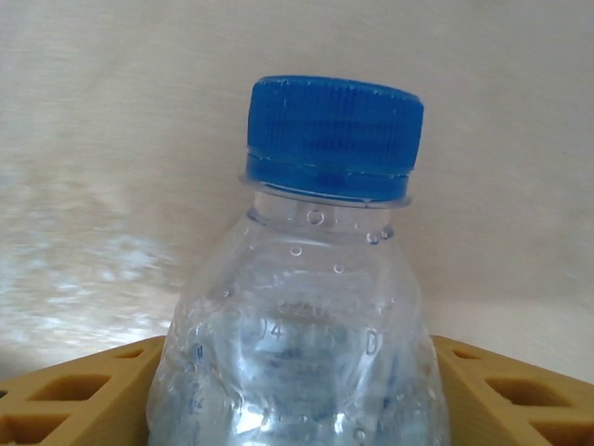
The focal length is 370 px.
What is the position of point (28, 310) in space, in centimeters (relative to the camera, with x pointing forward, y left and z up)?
(11.2, 8.3, -2.8)

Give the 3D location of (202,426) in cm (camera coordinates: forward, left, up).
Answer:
(6.7, 1.7, -3.8)

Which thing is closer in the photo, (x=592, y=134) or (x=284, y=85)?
(x=284, y=85)

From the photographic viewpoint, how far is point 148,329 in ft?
0.368

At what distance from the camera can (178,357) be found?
0.242ft

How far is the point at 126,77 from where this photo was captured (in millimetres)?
93

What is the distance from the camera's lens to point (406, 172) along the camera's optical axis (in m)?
0.082

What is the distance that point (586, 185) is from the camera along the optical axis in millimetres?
95

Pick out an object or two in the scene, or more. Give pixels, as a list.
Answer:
- clear blue-cap bottle (306, 344)

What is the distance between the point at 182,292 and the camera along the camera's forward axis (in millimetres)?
108

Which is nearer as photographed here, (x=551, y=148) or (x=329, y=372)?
(x=329, y=372)

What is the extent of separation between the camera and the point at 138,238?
0.105 metres

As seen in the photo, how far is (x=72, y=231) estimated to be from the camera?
105 millimetres

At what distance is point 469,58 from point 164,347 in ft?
0.321

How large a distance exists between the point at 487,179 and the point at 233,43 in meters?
0.074

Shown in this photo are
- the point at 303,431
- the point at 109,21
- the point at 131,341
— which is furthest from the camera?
the point at 131,341

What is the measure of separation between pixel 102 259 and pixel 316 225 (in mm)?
68

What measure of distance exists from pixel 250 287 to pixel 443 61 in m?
0.071
